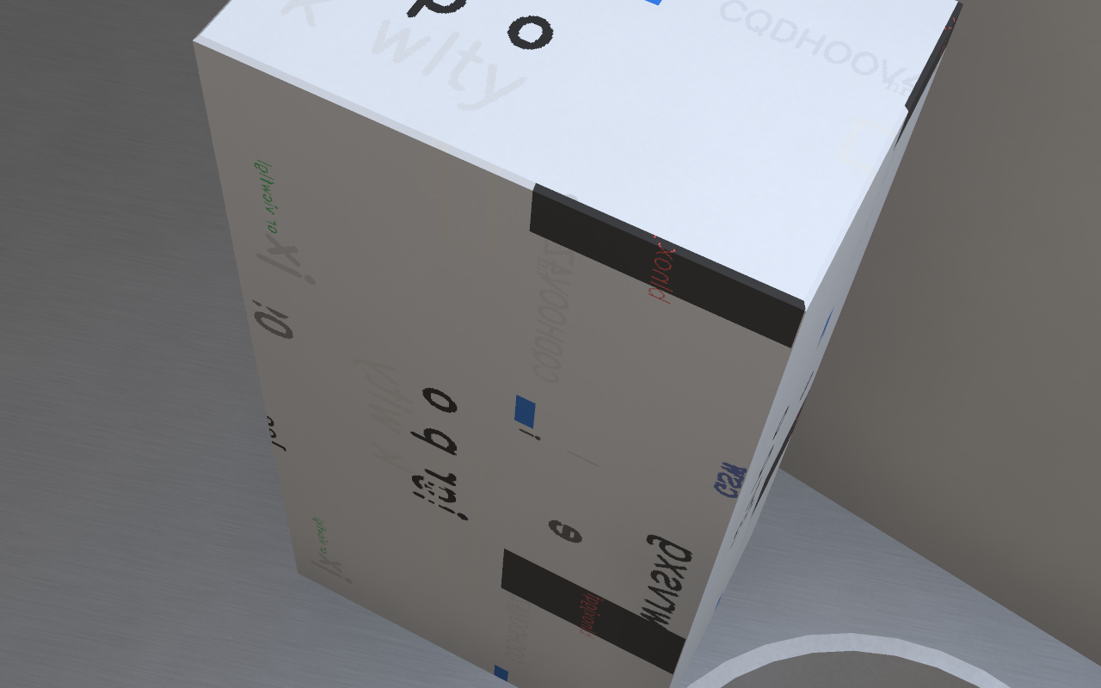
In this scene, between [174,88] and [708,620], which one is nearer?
[708,620]

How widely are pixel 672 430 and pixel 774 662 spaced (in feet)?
0.139

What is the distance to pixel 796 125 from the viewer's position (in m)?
0.204

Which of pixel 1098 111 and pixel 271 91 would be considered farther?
pixel 1098 111

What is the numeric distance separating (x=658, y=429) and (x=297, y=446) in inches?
3.87

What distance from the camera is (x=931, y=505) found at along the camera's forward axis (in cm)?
35.2

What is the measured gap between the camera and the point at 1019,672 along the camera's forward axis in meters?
0.355

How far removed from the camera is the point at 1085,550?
12.94 inches

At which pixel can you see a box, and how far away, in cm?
[549,292], 21.3 cm

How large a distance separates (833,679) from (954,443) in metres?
0.102

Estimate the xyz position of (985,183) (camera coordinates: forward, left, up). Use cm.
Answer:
(27.1, -7.9, 2.9)

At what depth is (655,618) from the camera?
0.280 m

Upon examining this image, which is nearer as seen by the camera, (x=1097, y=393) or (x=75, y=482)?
(x=1097, y=393)

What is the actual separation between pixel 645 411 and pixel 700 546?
1.41 inches

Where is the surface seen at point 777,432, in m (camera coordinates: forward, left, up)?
(0.257, -0.039, -0.015)

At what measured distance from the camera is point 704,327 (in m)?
0.201

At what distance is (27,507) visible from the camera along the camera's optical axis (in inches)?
14.27

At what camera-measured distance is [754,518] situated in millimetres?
339
